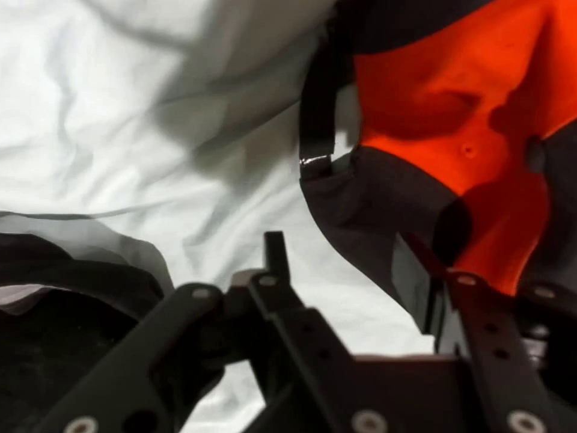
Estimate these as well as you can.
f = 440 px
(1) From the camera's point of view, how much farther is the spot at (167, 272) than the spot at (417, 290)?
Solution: 0.144 m
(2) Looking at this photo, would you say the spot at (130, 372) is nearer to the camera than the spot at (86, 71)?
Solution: yep
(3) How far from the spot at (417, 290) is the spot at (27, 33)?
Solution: 0.241 m
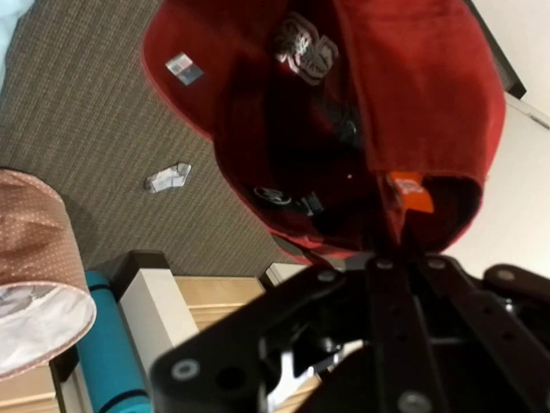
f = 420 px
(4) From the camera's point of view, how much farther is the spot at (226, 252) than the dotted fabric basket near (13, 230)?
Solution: 0.886 m
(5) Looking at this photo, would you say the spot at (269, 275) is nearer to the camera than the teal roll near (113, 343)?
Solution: nope
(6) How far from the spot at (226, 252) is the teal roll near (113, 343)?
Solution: 0.663 m
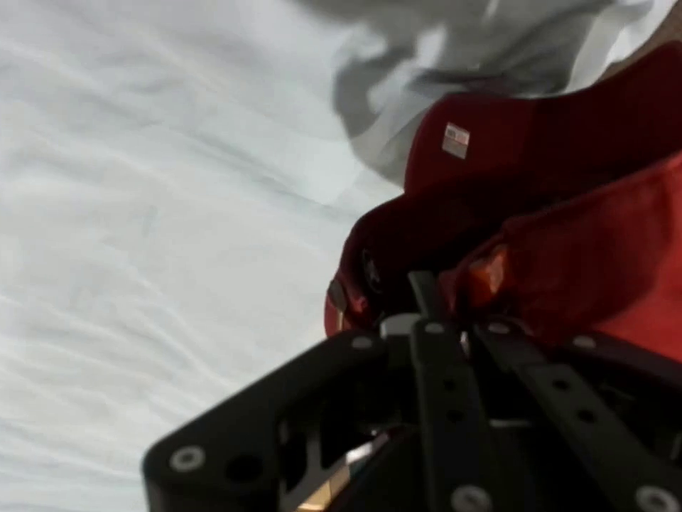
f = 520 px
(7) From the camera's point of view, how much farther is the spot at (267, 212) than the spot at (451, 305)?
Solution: 0.244 m
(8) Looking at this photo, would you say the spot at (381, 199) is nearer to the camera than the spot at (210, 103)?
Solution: nope
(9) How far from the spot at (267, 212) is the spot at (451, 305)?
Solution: 0.263 m
